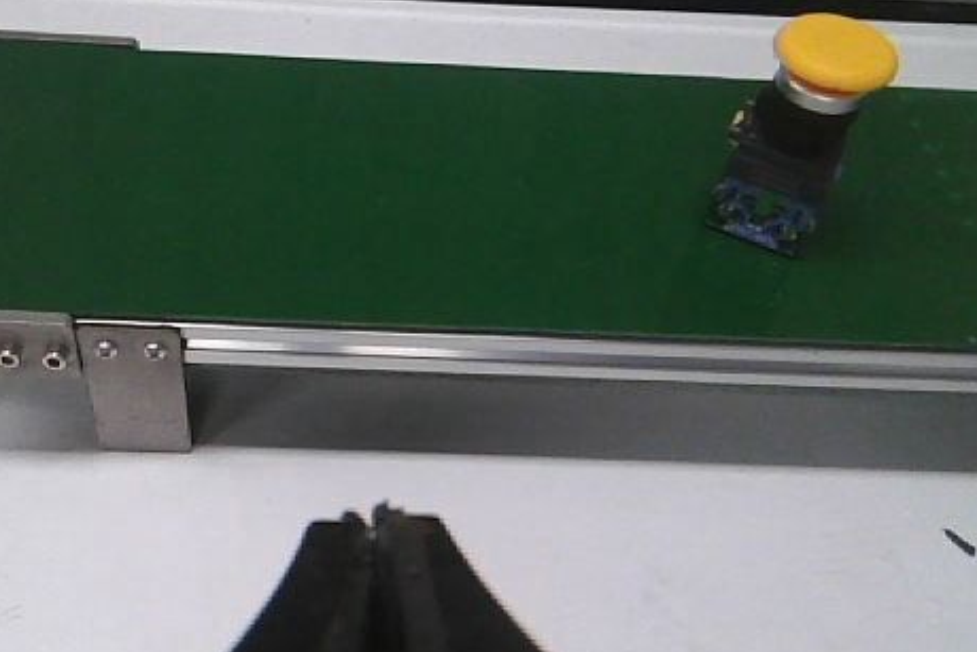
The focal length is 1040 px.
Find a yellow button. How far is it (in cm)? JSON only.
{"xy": [835, 54], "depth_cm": 34.0}
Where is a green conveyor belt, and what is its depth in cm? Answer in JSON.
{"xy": [90, 181], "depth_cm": 38.1}
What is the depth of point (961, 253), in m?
0.39
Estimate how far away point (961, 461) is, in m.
0.41
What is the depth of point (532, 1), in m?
0.61
